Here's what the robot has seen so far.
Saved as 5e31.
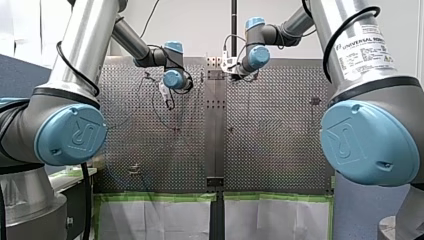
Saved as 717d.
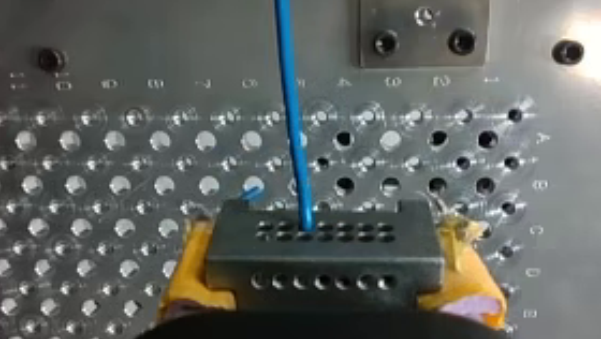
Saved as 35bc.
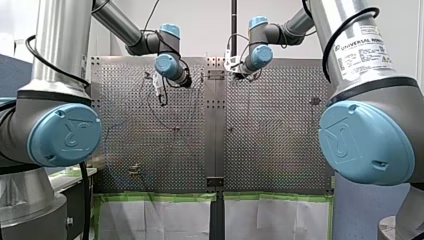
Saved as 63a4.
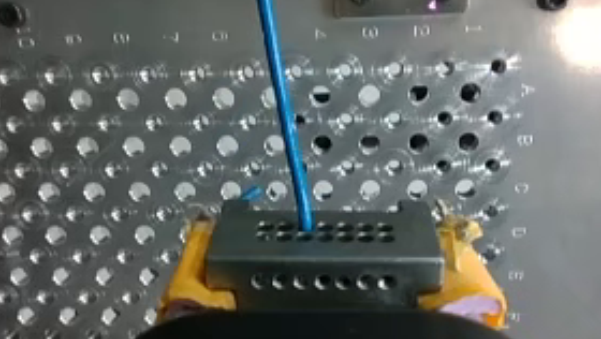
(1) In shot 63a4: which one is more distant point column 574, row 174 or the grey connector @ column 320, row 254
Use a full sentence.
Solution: Of point column 574, row 174 and the grey connector @ column 320, row 254, the camera is farther from point column 574, row 174.
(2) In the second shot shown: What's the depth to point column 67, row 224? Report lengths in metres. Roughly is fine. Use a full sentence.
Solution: In camera coordinates, point column 67, row 224 has a depth of 0.30 m.
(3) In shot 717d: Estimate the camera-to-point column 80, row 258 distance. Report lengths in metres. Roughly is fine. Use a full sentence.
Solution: Point column 80, row 258 appears at a camera distance of 0.31 m.
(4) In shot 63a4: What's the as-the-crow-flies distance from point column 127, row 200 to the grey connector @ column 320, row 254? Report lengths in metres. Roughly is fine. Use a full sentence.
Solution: Between point column 127, row 200 and the grey connector @ column 320, row 254, the distance is 0.19 m.
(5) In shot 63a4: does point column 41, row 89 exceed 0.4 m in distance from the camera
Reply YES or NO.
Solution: NO
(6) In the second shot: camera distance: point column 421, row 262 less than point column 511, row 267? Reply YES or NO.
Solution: YES
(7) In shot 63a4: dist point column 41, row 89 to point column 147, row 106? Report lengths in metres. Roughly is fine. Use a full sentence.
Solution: The segment joining point column 41, row 89 and point column 147, row 106 has a length of 0.04 m.
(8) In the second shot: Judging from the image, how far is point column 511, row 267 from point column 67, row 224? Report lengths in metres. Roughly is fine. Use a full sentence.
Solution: The real-world distance between point column 511, row 267 and point column 67, row 224 is approximately 0.21 m.
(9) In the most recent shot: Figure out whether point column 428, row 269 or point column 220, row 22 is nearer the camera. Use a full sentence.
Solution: Checking point column 220, row 22 against point column 428, row 269, the one with less depth is point column 428, row 269.
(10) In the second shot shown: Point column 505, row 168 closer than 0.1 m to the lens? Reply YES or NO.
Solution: NO
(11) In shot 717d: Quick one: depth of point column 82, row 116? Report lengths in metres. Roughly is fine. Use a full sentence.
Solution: Along the camera's viewing axis, point column 82, row 116 is 0.29 m out.
